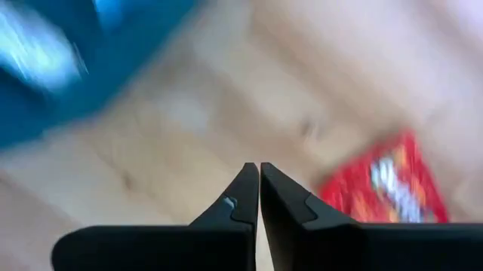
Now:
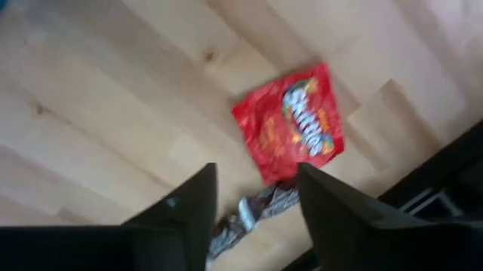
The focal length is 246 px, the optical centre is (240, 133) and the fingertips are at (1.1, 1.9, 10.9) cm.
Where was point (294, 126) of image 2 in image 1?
[388, 204]
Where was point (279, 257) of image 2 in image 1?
out of view
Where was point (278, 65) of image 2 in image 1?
[367, 130]
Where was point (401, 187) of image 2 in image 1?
out of view
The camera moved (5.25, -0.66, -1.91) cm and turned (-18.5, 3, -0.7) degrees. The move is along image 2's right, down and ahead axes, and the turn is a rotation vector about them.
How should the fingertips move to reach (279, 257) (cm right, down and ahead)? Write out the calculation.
Match in image 1: out of view, so can't triangulate
Depth: about 26.9 cm
Right of the camera = (x - centre x) * depth / focal length = (279 - 240) * 26.9 / 246 = 4.3 cm
Down from the camera = (y - centre y) * depth / focal length = (257 - 133) * 26.9 / 246 = 13.6 cm
From the fingertips = (right, down, depth) - fingertips = (4.3, 13.6, 26.9) - (1.1, 1.9, 10.9) = (3.2, 11.7, 16.0) cm
Between the fingers? no
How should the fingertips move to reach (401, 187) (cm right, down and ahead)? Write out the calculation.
Match in image 1: out of view, so can't triangulate
Depth: about 22.8 cm
Right of the camera: about 15.1 cm
Down from the camera: about 5.1 cm
From the fingertips = (right, down, depth) - fingertips = (15.1, 5.1, 22.8) - (1.1, 1.9, 10.9) = (14.0, 3.2, 11.9) cm
Between the fingers? no
